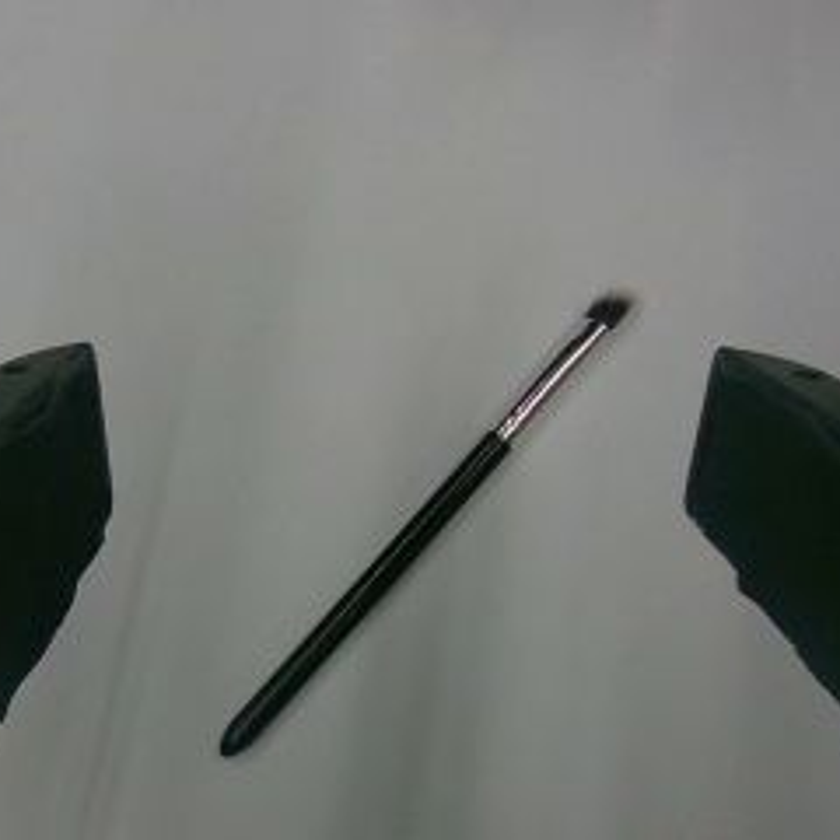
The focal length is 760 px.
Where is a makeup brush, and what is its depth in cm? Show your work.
Position in the image: (432, 526)
Edges: (223, 755), (623, 296)
Size in the image = sqrt((623 - 223)^2 + (755 - 296)^2) = 609 px
Real size ≈ 15.6 cm
Depth = focal length * real size / size in the image = 760 * 15.6 / 609 = 19.5 cm
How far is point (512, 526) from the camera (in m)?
0.193
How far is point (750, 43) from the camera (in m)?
0.218
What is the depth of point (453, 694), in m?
0.184
